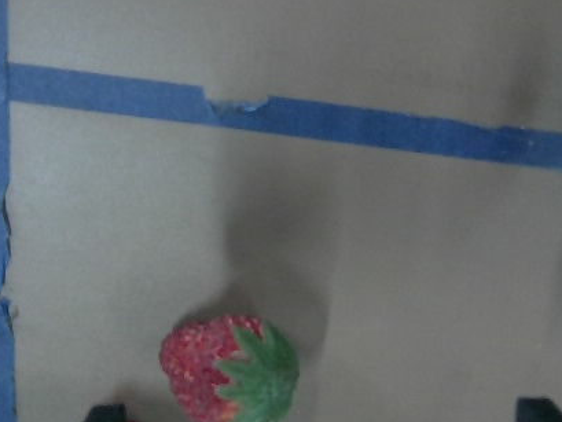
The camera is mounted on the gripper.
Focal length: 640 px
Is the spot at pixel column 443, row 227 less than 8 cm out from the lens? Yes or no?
No
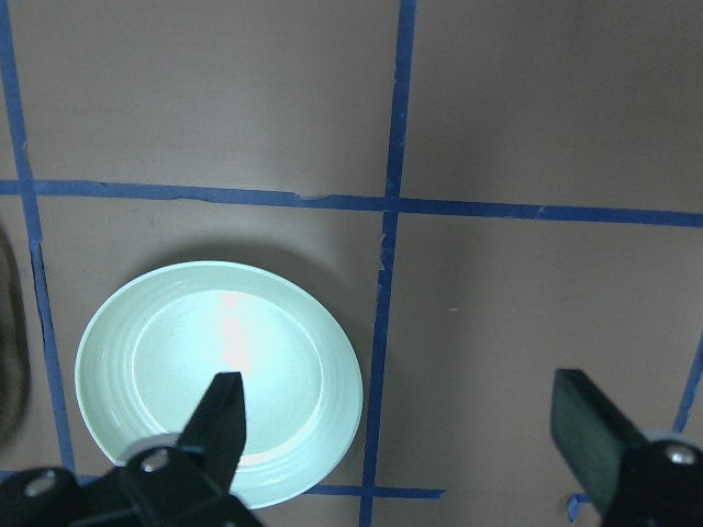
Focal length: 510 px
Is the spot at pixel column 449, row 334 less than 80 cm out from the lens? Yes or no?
Yes
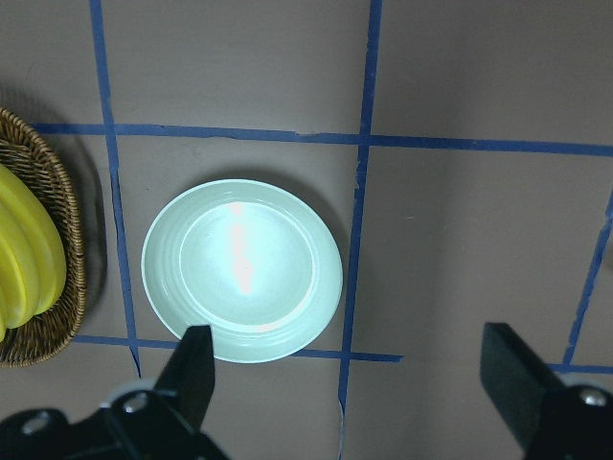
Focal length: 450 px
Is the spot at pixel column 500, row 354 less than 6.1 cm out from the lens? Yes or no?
No
